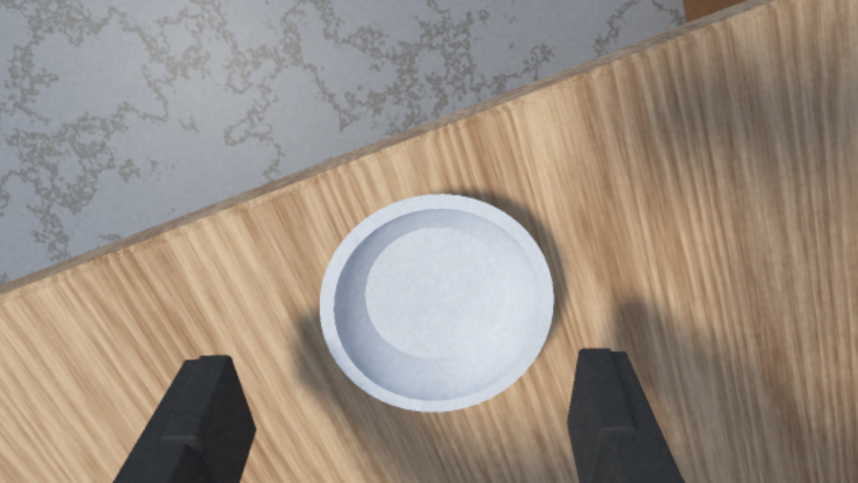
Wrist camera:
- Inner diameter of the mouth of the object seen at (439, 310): 5 cm
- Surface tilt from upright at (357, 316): 41 degrees
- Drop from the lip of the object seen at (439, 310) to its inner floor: 1 cm
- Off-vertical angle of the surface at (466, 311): 90 degrees
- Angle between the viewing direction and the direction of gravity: 16 degrees
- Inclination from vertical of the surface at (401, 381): 32 degrees
